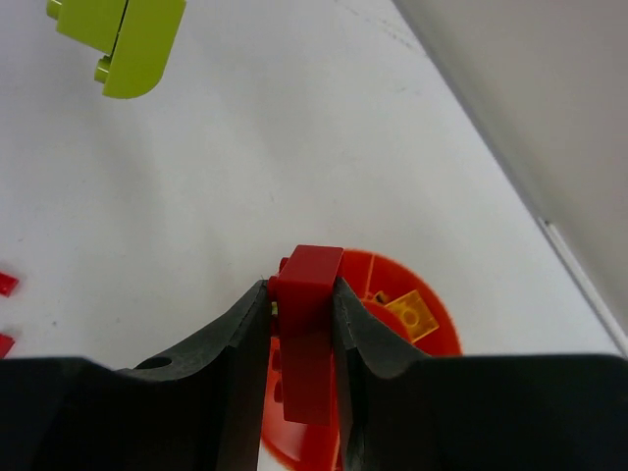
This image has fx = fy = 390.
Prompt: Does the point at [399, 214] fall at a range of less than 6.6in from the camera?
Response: no

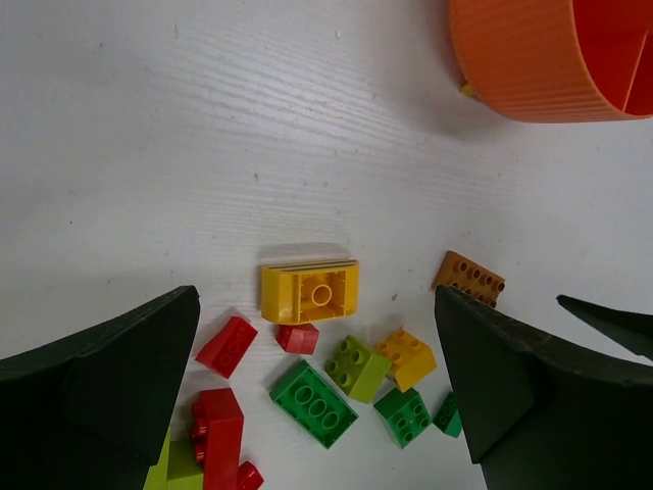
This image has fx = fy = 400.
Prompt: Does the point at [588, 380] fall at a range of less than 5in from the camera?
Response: yes

